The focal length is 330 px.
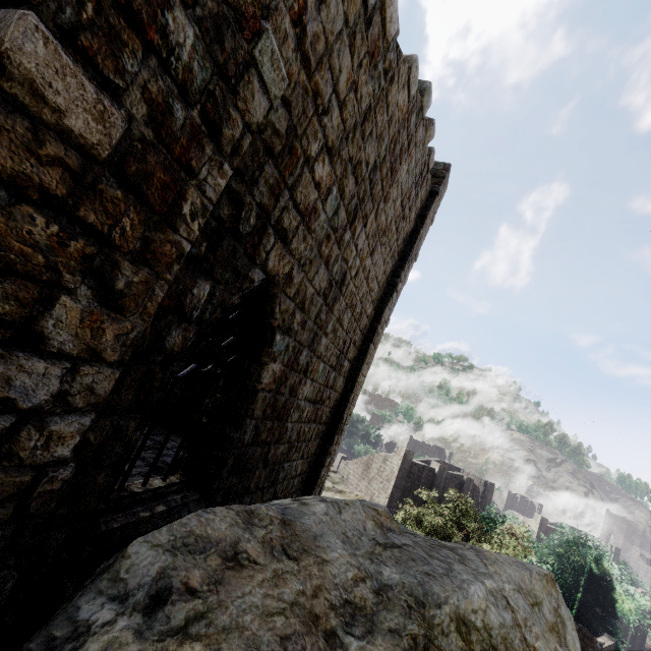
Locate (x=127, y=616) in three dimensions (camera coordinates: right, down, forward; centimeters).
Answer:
(-88, 130, 145)

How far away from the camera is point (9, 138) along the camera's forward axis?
1.33 meters

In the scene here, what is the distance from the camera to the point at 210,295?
3.29 metres

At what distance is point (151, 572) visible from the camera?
5.43ft

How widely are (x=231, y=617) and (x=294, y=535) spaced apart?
2.89ft

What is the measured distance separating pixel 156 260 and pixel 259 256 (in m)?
1.77

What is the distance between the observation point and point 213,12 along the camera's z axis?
1923mm

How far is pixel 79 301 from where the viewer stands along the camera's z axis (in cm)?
180

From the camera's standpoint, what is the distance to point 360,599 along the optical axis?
2.34 m

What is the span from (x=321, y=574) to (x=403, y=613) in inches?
27.8

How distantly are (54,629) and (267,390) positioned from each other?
13.0ft

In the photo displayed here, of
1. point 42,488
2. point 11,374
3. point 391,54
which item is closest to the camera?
point 11,374

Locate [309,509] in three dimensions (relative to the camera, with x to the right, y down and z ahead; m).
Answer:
(-0.14, 1.64, 2.91)

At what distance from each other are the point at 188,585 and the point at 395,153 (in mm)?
7559

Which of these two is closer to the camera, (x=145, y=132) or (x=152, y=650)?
(x=152, y=650)

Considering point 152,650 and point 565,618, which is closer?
point 152,650

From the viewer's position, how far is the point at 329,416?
941cm

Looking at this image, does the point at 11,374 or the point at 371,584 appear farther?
the point at 371,584

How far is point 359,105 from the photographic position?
4.73 meters

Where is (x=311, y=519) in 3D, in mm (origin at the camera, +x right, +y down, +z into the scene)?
(-117, 1658, 2785)

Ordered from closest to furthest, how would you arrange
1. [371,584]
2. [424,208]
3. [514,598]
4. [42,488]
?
[42,488], [371,584], [514,598], [424,208]

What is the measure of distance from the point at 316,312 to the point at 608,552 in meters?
42.2

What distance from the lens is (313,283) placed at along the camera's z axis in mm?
5543
